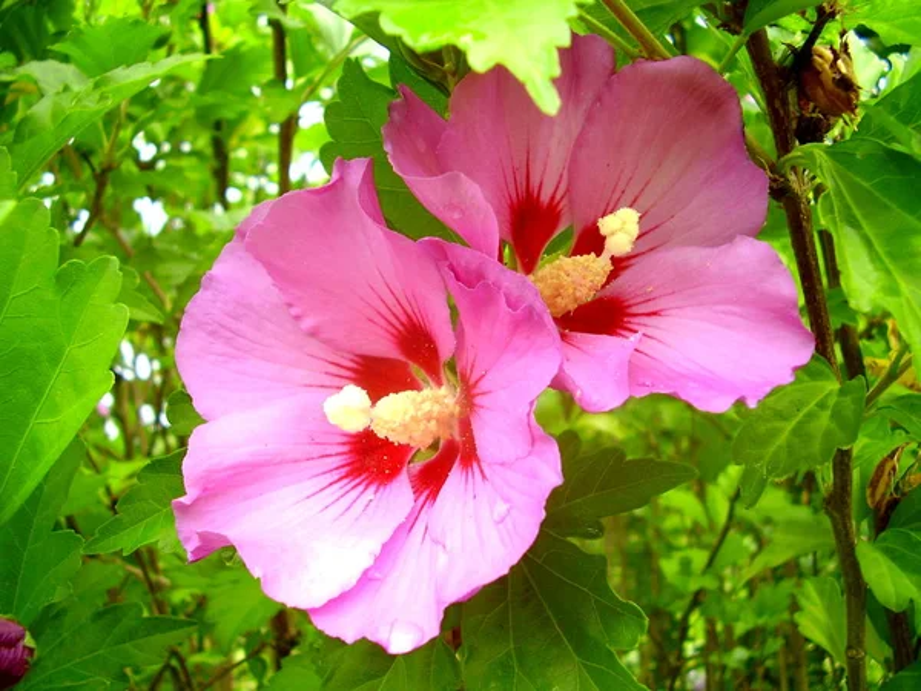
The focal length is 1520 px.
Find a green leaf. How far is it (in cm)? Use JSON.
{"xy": [79, 111], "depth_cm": 37.5}
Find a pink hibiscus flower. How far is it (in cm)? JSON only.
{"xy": [363, 413], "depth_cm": 33.5}
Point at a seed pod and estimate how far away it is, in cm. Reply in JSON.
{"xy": [829, 83], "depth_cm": 33.5}
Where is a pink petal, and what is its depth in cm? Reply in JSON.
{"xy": [445, 544], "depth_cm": 30.7}
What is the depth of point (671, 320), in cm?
32.4
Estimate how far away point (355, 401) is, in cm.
33.4
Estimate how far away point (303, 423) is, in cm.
34.0
